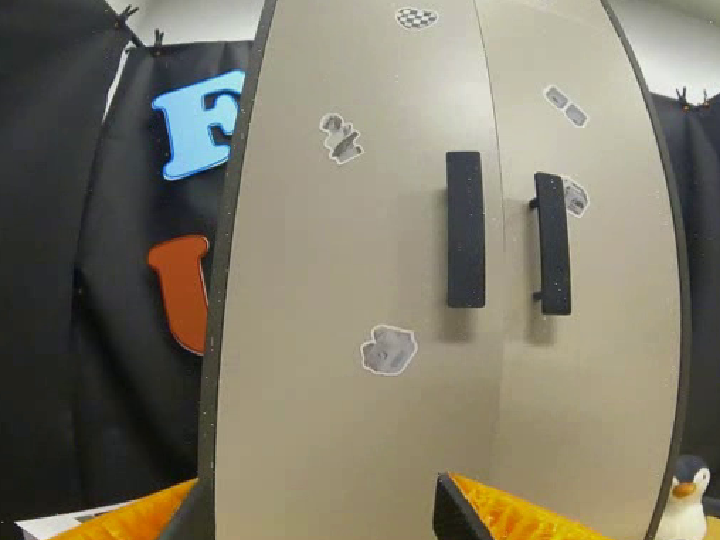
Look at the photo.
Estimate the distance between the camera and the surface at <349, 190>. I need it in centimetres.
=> about 37.1cm
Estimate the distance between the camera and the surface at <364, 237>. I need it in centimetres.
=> about 36.2cm
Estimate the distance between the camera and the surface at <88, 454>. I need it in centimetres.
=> about 81.6cm
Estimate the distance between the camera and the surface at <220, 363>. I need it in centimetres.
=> about 34.8cm
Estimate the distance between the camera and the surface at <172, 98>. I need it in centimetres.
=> about 97.7cm
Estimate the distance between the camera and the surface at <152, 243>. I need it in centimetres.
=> about 92.5cm
